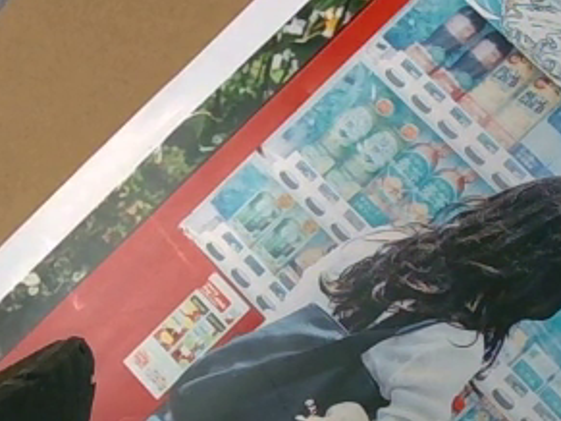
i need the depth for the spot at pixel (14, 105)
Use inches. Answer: 12 in
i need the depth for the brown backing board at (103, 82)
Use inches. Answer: 12 in
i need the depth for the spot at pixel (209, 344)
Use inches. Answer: 11 in
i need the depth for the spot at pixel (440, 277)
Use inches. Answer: 10 in
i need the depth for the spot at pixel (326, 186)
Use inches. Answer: 11 in
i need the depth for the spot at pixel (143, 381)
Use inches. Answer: 11 in
